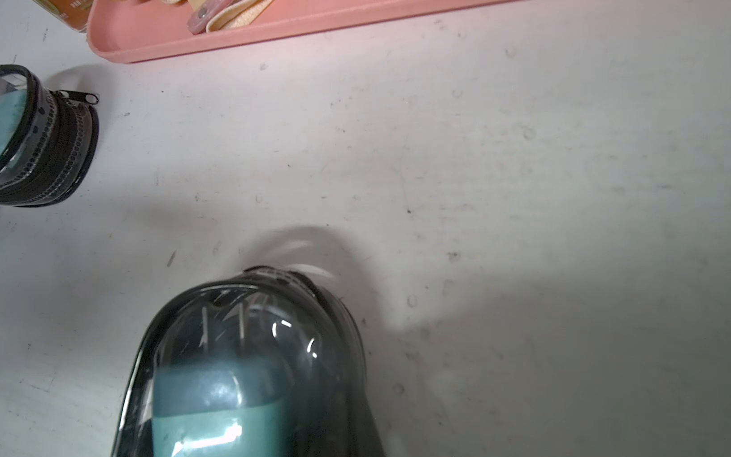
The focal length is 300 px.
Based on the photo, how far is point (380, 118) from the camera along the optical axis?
0.133 meters

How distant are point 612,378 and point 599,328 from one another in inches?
0.53

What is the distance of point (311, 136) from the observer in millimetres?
141

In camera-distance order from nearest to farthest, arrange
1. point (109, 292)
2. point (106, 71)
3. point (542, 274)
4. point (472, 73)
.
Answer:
point (542, 274)
point (472, 73)
point (109, 292)
point (106, 71)

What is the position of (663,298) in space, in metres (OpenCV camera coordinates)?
(0.088, 0.019, 0.095)

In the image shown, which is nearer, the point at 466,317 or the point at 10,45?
the point at 466,317

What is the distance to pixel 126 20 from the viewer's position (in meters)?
0.202

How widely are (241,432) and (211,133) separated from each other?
13.8 cm

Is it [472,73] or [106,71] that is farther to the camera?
[106,71]

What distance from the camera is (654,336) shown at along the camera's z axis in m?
0.093

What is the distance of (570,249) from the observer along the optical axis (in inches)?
4.09

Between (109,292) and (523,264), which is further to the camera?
(109,292)

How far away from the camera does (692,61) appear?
0.349 feet

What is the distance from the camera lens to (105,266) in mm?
161

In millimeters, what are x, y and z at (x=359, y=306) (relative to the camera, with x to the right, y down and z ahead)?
(-3, 29, 118)

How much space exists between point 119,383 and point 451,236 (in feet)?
0.563

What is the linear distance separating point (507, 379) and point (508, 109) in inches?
3.55

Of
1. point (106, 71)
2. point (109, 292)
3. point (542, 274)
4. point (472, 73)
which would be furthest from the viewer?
point (106, 71)

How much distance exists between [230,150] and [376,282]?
100mm

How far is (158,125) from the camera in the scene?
0.174 metres

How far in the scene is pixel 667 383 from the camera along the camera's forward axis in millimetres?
90

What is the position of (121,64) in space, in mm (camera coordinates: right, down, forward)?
(-168, -105, 199)

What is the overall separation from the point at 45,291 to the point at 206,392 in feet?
0.574
